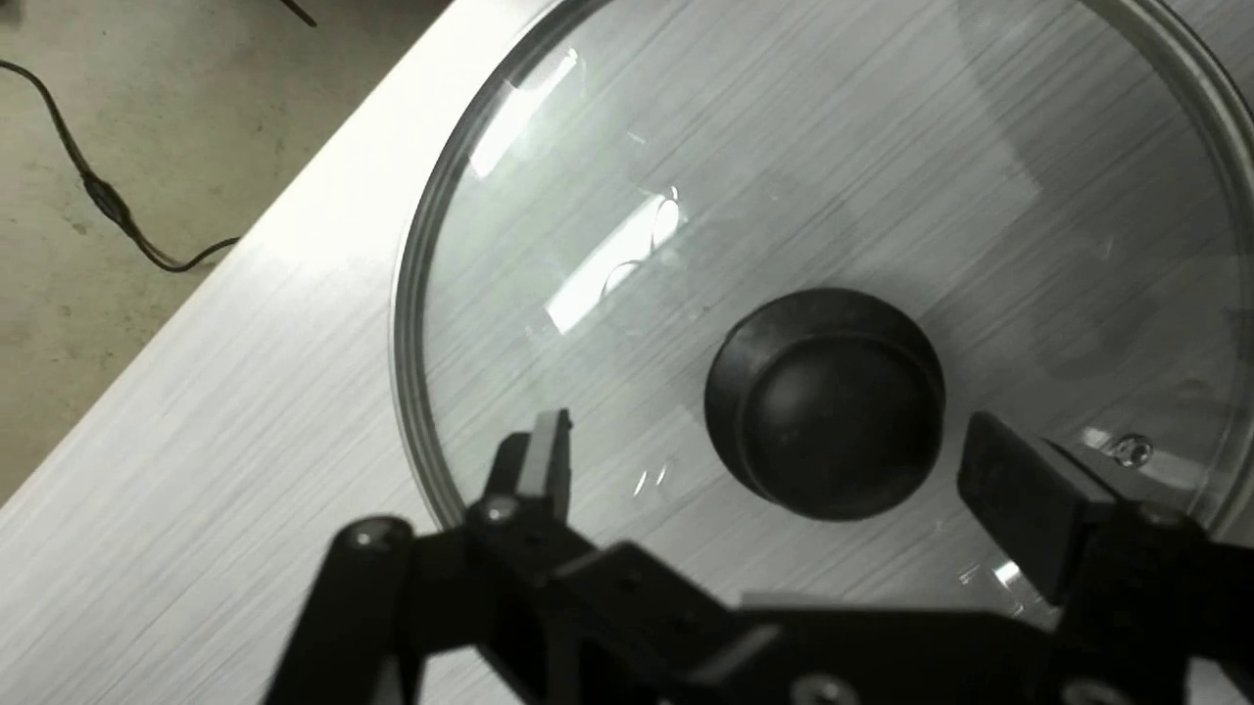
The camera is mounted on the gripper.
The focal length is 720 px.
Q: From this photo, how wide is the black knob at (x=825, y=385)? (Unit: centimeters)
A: approx. 5.6 centimeters
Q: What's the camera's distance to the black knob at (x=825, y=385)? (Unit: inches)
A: approx. 6.5 inches
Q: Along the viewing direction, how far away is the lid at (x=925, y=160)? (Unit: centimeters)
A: approx. 19.9 centimeters
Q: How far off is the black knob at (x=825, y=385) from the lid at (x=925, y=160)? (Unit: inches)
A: approx. 3.1 inches
